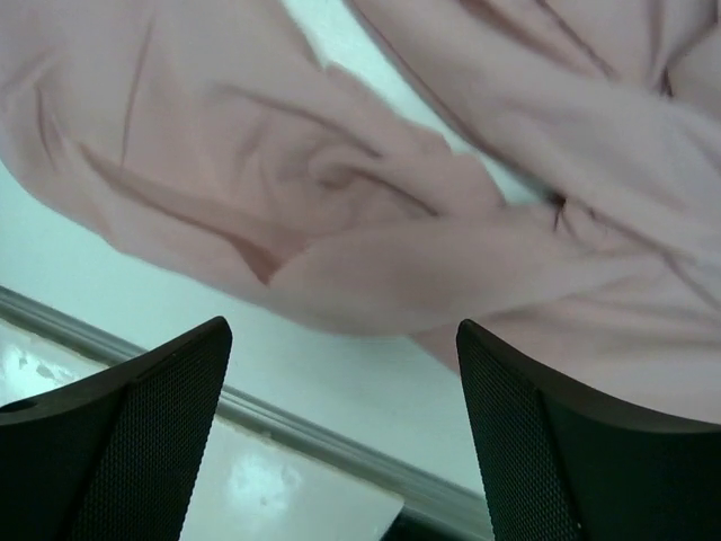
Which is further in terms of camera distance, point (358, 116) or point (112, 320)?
point (112, 320)

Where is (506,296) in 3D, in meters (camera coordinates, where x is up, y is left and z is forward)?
(-0.011, -0.084, 0.255)

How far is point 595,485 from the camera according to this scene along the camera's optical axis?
0.062 meters

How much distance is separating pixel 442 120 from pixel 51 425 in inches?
10.19

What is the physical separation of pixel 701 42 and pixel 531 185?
4.40 inches

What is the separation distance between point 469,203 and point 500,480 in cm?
17.8

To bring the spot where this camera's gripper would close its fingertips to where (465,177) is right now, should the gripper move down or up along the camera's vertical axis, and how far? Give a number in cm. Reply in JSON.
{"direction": "up", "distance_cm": 7.4}

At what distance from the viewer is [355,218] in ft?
0.987

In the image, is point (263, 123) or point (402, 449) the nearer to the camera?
point (263, 123)

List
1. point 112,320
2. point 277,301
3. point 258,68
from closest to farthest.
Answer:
point 277,301 → point 258,68 → point 112,320

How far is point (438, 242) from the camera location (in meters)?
0.246

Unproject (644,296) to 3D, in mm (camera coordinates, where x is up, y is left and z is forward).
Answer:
(-12, -173, 266)

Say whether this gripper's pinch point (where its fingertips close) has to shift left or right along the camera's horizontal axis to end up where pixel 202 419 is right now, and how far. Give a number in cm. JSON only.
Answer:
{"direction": "left", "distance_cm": 3.8}

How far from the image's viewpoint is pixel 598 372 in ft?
0.944

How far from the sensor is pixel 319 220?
0.305 meters

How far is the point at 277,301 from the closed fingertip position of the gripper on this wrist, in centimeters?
9.3

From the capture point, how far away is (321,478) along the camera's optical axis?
0.384m

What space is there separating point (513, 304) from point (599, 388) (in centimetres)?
9.7

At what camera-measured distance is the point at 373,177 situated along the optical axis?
26.5cm

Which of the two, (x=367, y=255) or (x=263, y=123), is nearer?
(x=367, y=255)

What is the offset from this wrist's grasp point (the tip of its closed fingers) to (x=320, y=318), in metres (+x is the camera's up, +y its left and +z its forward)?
(-0.006, 0.016, 0.096)

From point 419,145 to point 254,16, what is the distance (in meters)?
0.130

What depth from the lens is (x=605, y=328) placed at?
0.279 meters

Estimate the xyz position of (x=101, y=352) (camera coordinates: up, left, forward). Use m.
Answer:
(-0.064, 0.220, 0.371)

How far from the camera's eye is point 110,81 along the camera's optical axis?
0.289m

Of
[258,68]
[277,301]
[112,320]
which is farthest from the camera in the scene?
[112,320]

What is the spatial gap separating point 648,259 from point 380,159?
0.551ft
